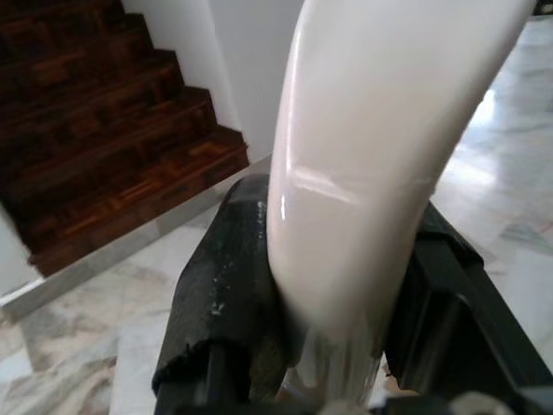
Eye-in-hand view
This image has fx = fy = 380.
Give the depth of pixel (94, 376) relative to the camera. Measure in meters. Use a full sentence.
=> The estimated depth of pixel (94, 376) from the camera is 1.011 m.
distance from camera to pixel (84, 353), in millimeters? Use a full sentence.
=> The distance from the camera to pixel (84, 353) is 1075 mm.
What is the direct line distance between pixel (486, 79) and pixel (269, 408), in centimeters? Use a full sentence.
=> The distance of pixel (486, 79) from pixel (269, 408) is about 8.7 cm.
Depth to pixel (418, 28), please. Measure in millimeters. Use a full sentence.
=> In this image, the depth of pixel (418, 28) is roughly 75 mm.
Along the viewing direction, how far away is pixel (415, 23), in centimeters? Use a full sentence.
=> Pixel (415, 23) sits 7.5 cm from the camera.
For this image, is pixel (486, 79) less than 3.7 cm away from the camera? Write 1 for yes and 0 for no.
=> 0
